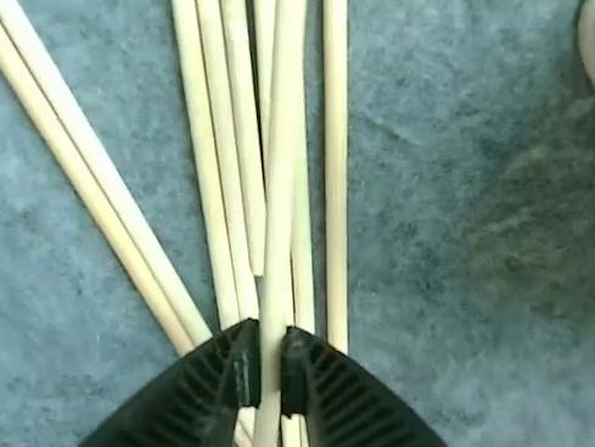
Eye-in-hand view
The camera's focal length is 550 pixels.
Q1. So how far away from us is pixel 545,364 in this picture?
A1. About 0.161 metres.

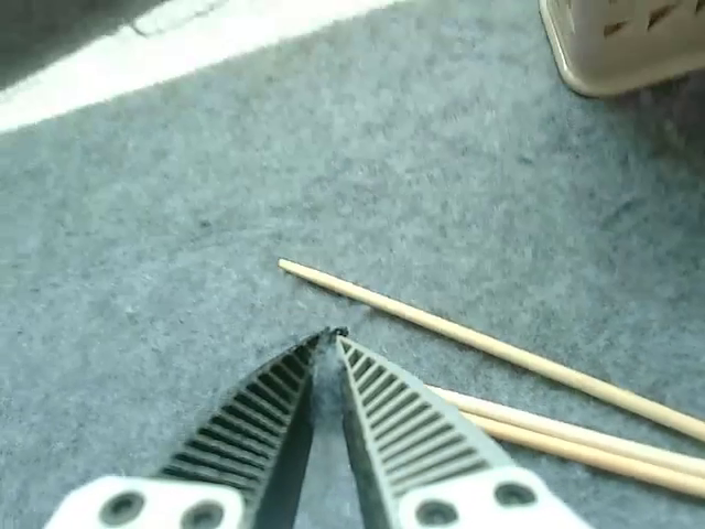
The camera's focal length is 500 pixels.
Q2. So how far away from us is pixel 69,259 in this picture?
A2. About 0.298 metres.

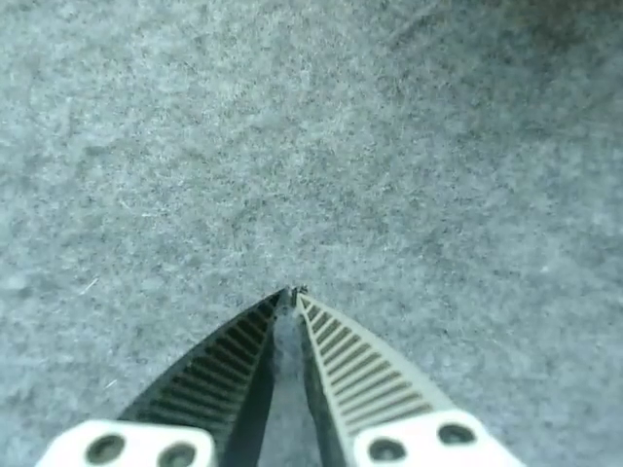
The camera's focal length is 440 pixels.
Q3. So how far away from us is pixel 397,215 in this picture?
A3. About 0.134 metres.

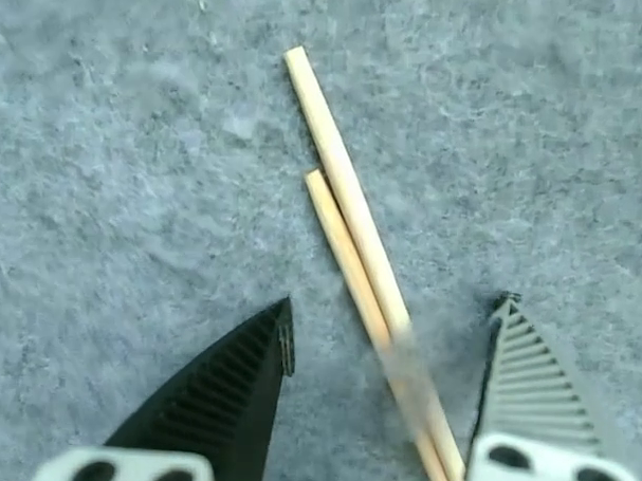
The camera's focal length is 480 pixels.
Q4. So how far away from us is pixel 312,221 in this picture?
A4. About 0.113 metres.

